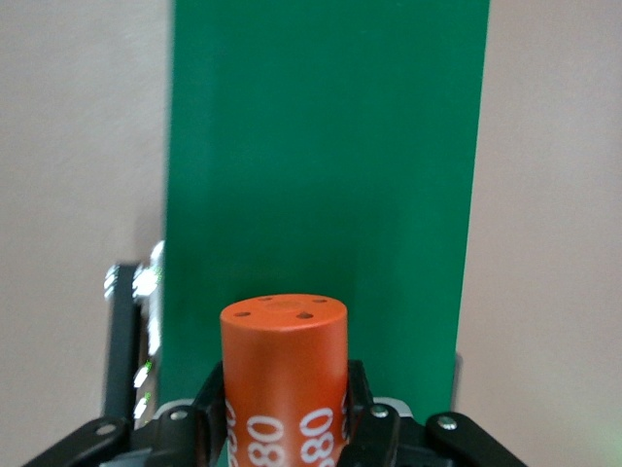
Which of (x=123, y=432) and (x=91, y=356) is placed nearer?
(x=123, y=432)

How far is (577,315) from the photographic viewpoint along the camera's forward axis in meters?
0.317

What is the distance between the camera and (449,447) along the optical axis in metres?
0.098

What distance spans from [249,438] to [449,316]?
0.119 meters

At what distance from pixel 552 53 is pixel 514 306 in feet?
0.652

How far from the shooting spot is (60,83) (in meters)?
0.204

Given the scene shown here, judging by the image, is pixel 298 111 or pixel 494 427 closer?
pixel 298 111

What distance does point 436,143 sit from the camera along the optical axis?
18.3 centimetres

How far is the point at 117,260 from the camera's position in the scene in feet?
0.720

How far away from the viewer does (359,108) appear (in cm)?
17.3

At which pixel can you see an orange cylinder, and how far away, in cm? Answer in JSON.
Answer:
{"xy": [284, 379], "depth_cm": 12.0}

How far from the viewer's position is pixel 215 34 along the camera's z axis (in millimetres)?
155

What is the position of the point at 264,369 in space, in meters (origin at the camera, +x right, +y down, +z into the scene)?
(-0.016, 0.042, 0.120)

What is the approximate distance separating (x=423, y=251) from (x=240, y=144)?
10.1 cm

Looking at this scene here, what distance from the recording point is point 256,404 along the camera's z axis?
12.2 cm

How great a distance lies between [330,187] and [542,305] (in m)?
0.237

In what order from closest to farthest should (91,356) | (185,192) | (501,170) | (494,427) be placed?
(185,192) < (91,356) < (501,170) < (494,427)

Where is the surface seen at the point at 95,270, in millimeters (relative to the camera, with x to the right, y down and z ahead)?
(-127, 19, 217)
